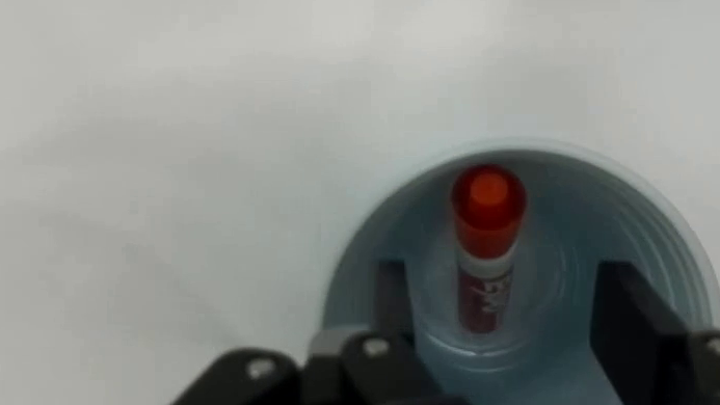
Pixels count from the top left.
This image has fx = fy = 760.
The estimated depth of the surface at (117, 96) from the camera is thirty centimetres.
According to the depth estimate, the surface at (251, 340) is thirty-one centimetres from the camera.
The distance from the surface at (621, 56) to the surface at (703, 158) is five centimetres.
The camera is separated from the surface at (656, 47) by twenty-nine centimetres.
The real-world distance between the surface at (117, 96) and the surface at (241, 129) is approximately five centimetres.
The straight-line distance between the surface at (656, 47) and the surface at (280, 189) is fifteen centimetres.
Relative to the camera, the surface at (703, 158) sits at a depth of twenty-nine centimetres.
